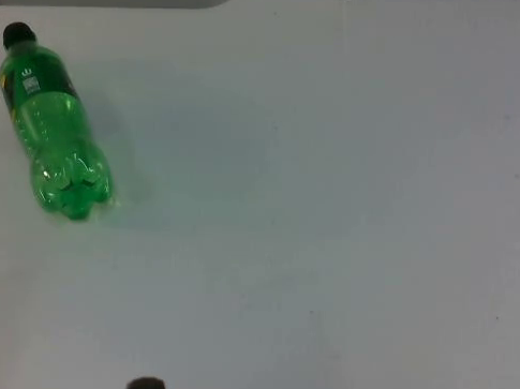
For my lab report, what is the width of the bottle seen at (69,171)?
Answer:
5.7 cm
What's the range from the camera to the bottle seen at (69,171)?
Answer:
50.0 cm
